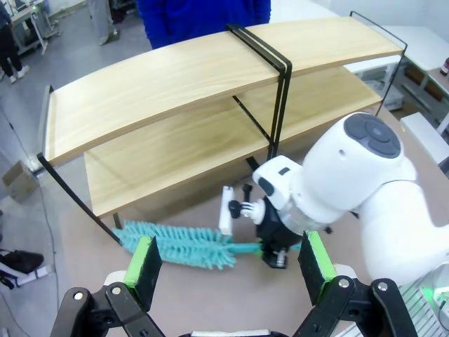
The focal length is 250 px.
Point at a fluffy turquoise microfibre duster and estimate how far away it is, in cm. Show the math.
Location: (195, 247)
Edges: (182, 263), (188, 227)
Size in pixels = sqrt((188 - 182)**2 + (263 - 227)**2) = 36 px
True size ~ 7.7 cm
Depth = focal length * true size / size in pixels = 250 * 7.7 / 36 = 53.5 cm
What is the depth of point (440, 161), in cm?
113.4
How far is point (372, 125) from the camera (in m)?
0.23
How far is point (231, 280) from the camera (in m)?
0.54
